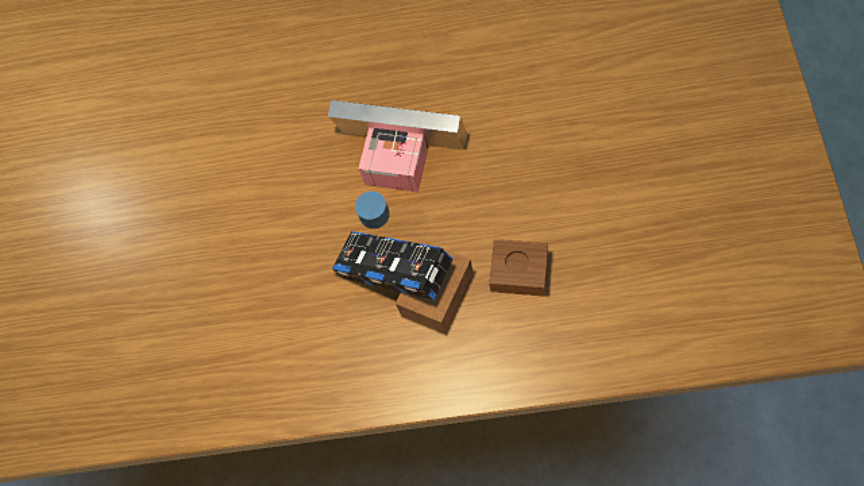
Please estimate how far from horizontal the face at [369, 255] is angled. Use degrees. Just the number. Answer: 27
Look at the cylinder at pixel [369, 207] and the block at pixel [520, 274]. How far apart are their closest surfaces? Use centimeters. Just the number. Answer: 14
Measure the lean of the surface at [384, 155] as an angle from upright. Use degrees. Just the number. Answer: 90
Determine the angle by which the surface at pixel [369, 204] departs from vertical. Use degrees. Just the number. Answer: 90
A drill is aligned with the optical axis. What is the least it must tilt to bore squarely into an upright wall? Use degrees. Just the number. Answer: 67
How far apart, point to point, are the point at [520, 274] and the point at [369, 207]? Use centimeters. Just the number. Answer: 20
